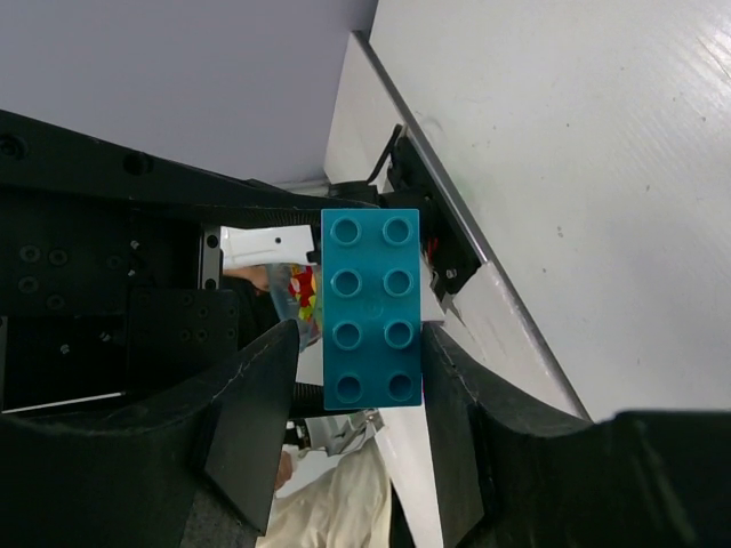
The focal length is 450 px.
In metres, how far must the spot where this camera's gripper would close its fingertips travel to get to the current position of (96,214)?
0.102

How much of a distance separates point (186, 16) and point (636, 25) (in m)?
0.498

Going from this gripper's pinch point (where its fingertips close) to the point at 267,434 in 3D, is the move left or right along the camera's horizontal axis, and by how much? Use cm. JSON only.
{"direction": "left", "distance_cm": 2.1}

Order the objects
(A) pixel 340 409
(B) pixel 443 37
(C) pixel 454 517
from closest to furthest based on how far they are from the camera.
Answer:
1. (C) pixel 454 517
2. (A) pixel 340 409
3. (B) pixel 443 37

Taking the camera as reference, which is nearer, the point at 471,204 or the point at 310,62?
the point at 471,204

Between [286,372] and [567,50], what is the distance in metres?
0.316

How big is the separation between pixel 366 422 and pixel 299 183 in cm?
50.8

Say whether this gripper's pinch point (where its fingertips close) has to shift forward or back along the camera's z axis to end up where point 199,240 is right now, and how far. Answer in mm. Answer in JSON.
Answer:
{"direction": "forward", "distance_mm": 51}

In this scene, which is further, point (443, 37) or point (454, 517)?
point (443, 37)

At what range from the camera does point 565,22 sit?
1.040 ft

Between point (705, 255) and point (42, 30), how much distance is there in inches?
26.10

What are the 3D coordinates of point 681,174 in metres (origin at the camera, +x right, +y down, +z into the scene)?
(0.184, -0.059, 0.266)

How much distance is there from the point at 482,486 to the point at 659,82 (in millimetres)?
295

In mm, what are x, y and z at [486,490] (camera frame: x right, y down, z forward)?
(15, 30, 61)

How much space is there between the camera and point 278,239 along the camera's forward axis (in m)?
0.470

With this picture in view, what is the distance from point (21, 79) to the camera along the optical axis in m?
0.526

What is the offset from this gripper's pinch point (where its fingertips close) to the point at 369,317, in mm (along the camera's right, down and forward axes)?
(4, -4, -7)

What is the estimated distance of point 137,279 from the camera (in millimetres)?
177

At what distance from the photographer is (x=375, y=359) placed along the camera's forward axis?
5.59 inches

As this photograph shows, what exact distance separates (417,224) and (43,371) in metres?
0.140

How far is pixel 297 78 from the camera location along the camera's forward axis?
0.674m

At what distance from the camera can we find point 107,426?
0.060m

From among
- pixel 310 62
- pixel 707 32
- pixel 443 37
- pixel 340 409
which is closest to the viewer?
pixel 340 409

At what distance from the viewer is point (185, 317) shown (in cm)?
18.6

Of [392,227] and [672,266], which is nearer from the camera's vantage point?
[392,227]

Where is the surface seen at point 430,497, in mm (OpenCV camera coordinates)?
(92, 373, 737)

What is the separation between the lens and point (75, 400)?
0.163 m
